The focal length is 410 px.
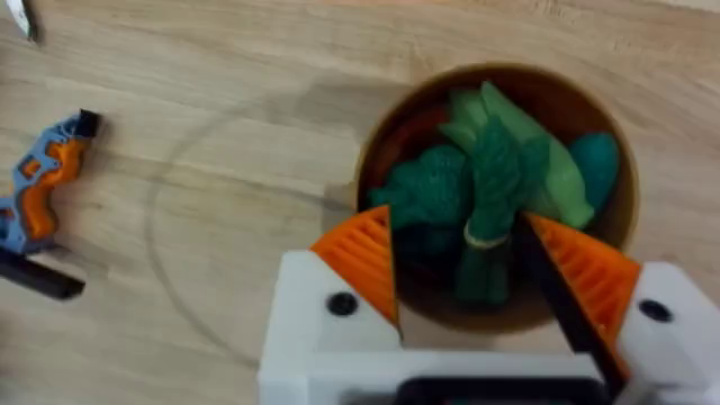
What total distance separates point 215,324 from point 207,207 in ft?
0.296

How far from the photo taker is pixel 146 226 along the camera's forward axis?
1.014ft

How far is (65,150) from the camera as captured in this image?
0.931 ft

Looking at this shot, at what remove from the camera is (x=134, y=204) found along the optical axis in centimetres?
30.8

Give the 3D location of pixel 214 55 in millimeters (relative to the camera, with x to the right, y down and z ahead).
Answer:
(-103, -109, 297)

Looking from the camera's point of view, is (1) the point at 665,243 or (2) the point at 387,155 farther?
(1) the point at 665,243

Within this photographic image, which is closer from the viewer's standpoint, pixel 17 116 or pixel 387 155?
pixel 387 155

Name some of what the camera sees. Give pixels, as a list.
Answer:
- bucket (612,242)
- vegetable (489,214)

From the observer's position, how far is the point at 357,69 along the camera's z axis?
294 millimetres

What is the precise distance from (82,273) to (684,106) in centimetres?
45.9

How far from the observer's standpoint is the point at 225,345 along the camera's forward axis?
12.42 inches

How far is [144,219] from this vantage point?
309 millimetres

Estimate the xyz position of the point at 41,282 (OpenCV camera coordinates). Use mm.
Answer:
(-205, 50, 266)

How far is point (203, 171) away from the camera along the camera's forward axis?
304mm

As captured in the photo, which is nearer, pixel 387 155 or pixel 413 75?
pixel 387 155

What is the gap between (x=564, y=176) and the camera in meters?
0.199

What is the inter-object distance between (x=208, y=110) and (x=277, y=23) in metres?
0.080

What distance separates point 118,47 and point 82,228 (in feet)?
0.452
